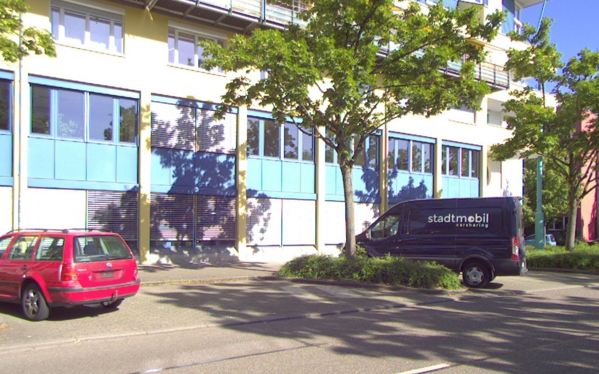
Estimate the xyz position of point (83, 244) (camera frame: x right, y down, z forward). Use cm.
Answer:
(-398, 100, 830)

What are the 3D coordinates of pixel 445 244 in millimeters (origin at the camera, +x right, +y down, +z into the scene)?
(4165, 1603, 13515)

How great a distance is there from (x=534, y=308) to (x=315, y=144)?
43.6 feet

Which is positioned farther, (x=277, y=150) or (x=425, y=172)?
(x=425, y=172)

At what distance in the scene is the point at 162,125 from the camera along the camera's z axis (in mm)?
17303

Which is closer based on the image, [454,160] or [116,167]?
[116,167]

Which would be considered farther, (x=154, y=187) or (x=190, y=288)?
(x=154, y=187)

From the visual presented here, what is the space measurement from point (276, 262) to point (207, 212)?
353 cm

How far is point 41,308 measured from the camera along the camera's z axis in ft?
24.2

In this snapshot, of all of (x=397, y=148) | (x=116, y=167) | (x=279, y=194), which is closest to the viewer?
(x=116, y=167)

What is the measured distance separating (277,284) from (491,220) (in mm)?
6138

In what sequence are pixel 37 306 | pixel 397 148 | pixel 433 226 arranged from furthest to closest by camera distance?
pixel 397 148, pixel 433 226, pixel 37 306

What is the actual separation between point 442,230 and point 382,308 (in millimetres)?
5154

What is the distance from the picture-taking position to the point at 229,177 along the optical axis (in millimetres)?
18897

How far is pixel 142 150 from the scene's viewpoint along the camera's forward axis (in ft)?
54.6

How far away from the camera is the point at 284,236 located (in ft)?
66.2

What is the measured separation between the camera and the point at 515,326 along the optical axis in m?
7.69

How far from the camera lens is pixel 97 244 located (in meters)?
8.64

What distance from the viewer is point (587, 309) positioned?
9477 millimetres

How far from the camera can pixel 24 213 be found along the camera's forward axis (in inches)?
569

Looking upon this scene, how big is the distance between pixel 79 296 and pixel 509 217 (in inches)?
425

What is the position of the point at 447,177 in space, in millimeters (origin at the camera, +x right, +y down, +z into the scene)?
(8236, -485, 26742)

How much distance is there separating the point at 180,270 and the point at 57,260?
6.74m
